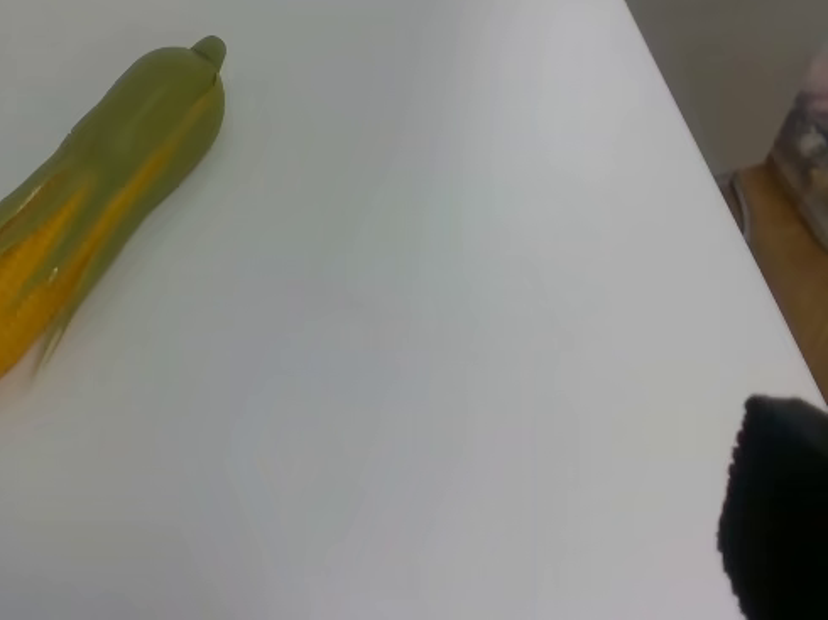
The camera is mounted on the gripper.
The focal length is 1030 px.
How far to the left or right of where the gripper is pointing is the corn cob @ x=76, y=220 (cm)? 7.8 centimetres left
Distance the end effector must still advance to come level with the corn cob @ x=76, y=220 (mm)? ~277 millimetres
